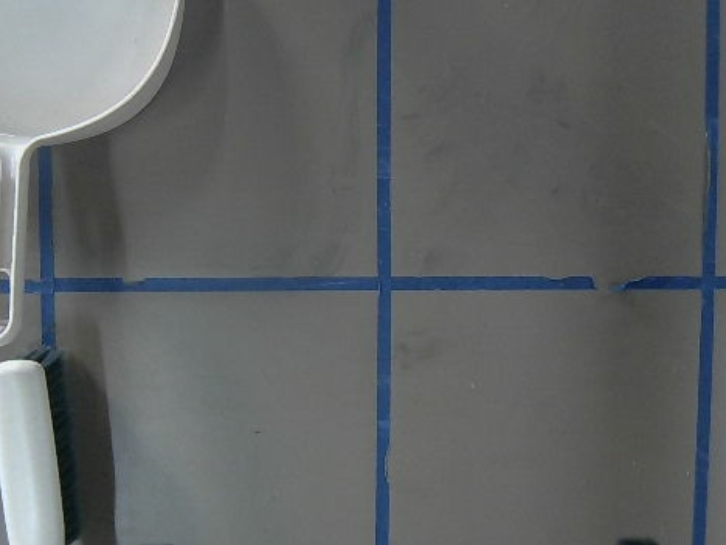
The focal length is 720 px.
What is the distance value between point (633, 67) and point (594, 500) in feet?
1.044

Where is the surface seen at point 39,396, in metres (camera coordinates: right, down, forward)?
(-0.216, 0.083, 0.471)

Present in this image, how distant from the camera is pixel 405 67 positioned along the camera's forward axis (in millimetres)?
519

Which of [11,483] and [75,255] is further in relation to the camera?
[75,255]

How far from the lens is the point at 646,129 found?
0.527 m

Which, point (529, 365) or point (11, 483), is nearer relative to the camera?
point (11, 483)

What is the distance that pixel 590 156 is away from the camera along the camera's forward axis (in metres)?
0.526

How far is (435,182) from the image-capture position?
52.2 cm

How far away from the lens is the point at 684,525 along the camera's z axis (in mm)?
538

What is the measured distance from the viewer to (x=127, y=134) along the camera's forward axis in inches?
20.23

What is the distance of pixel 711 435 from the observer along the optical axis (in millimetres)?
536

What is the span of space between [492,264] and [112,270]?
0.907 feet

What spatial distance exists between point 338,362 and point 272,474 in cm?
9.7

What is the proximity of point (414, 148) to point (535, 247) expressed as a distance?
114 mm

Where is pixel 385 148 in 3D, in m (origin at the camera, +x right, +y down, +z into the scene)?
(0.016, -0.089, 0.520)

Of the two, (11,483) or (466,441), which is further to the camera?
(466,441)

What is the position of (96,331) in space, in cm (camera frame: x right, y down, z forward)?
(-19.4, 4.3, 51.7)

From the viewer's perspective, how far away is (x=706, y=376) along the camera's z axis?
535mm

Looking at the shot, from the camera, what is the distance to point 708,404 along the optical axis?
21.08 inches

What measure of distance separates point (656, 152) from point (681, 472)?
23.7cm

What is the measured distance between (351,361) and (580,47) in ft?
0.918
